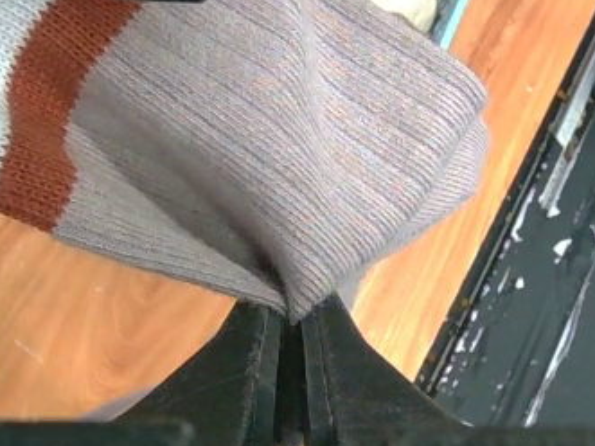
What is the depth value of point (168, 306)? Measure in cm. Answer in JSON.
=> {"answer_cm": 48}
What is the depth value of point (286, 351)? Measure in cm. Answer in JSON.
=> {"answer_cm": 11}
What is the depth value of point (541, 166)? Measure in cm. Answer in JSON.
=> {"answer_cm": 57}
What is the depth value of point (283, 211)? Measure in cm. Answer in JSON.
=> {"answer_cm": 12}
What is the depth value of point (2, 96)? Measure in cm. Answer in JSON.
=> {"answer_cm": 11}
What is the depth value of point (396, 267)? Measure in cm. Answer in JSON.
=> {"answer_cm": 52}
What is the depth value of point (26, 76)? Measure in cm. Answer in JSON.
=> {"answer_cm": 11}
